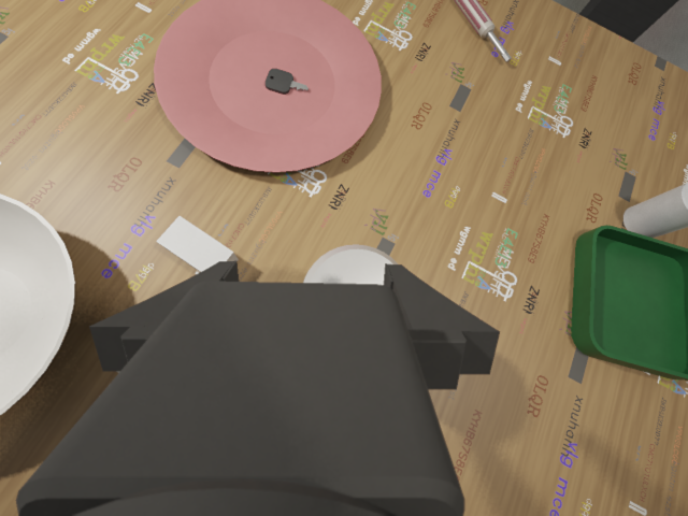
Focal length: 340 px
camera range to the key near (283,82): 357 mm
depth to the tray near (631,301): 350 mm
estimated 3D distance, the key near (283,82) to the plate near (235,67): 53 mm
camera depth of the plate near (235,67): 359 mm
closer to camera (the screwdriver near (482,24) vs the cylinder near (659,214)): The cylinder
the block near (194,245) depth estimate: 283 mm
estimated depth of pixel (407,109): 379 mm
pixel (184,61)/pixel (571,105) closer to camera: Pixel (184,61)
